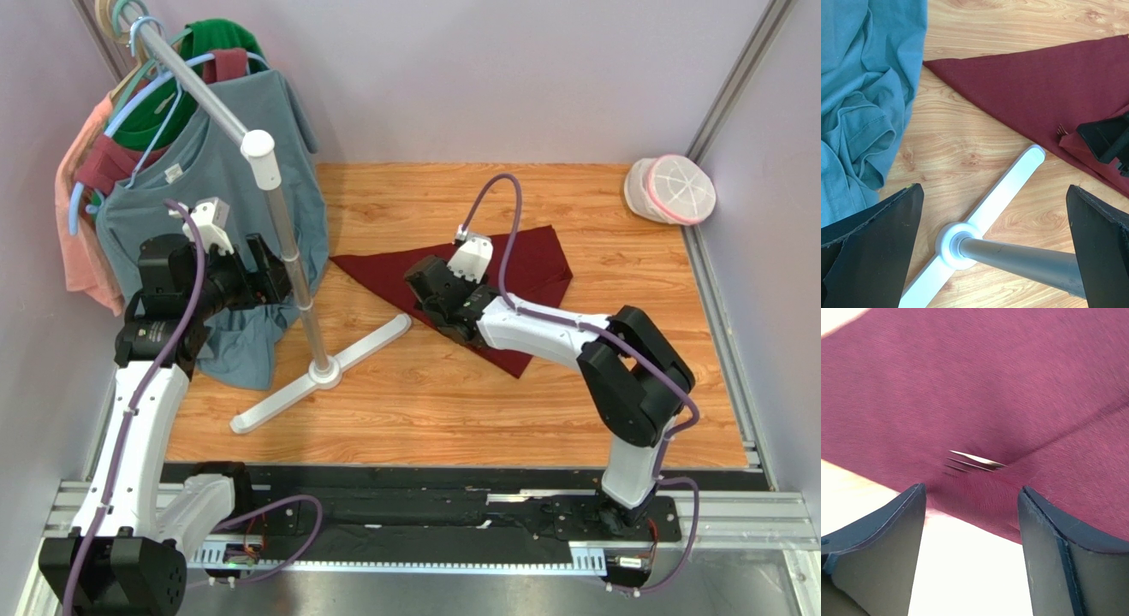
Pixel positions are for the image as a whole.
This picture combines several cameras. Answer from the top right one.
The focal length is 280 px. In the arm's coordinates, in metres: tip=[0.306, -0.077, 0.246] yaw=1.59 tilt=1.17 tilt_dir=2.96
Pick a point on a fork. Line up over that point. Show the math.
Fork: pixel (1061, 130)
Going straight down, the gripper lands at: (918, 212)
Offset right in the picture ≈ 0.231 m
Offset up in the picture ≈ 0.148 m
Picture right, in the arm's axes = (cos(yaw), sin(yaw)) = (cos(1.59), sin(1.59)) = (-0.019, 1.000)
Picture up, in the arm's axes = (-sin(yaw), cos(yaw)) = (-1.000, -0.019)
Move = offset right × picture right + offset up × picture up = 0.231 × (-0.019, 1.000) + 0.148 × (-1.000, -0.019) = (-0.152, 0.228) m
New position = tip + move = (0.306, -0.077) + (-0.152, 0.228) = (0.154, 0.151) m
Distance to move = √((-0.152)² + 0.228²) = 0.274 m
Lined up already (within 0.02 m)? 0.274 ≥ 0.02, so no
